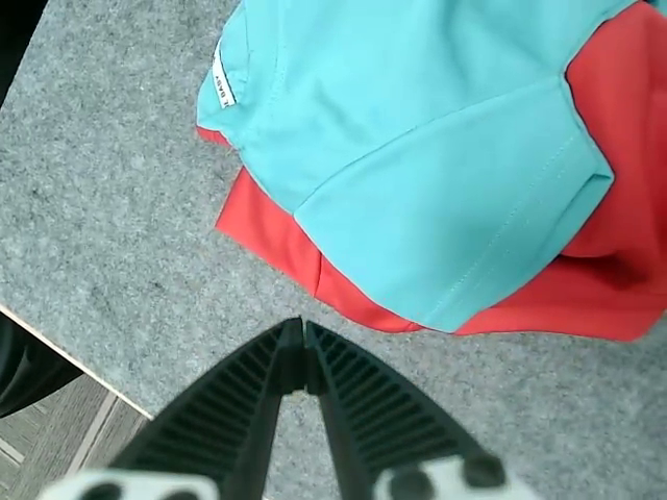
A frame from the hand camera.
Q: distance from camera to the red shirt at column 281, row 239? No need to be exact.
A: 11 inches
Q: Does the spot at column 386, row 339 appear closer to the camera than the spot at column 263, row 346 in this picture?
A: nope
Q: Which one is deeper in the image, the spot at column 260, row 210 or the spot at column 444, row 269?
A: the spot at column 260, row 210
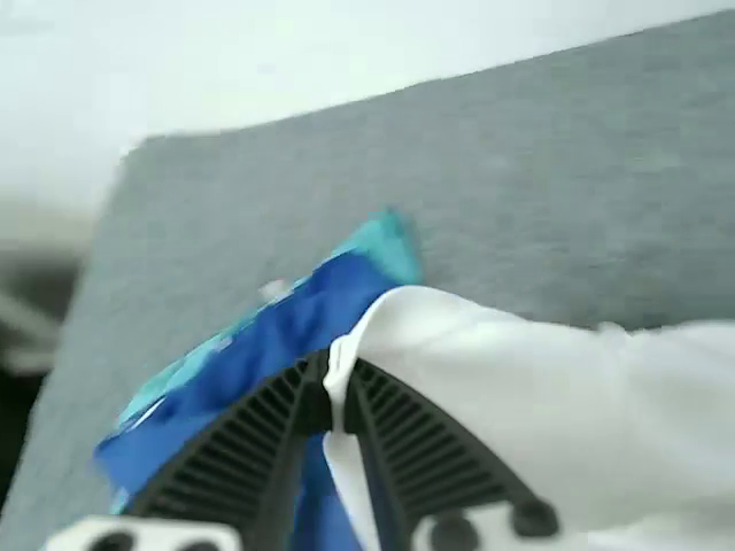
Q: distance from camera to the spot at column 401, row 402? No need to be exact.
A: 4 inches
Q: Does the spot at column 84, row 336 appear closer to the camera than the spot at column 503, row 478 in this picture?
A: nope
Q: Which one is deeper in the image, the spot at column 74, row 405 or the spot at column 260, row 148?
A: the spot at column 260, row 148
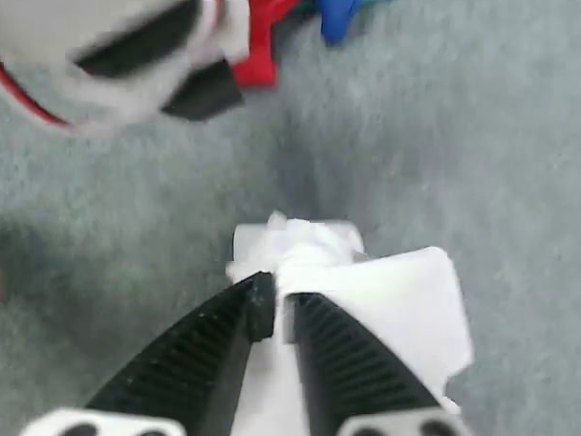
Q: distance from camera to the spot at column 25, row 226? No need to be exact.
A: 10 inches
